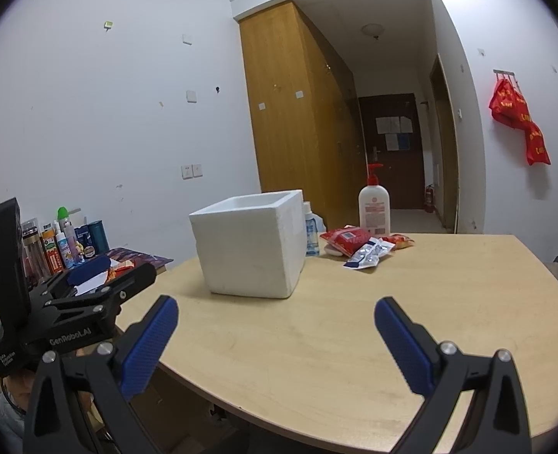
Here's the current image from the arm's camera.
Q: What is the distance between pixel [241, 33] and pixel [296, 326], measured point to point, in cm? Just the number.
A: 250.5
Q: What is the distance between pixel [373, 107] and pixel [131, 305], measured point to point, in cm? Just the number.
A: 438.9
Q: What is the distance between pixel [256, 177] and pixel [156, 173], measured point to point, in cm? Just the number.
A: 100.2
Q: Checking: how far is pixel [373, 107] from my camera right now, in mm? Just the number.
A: 3586
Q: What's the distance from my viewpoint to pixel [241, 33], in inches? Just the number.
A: 67.8
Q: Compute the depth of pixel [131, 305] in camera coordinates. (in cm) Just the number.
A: 41.2
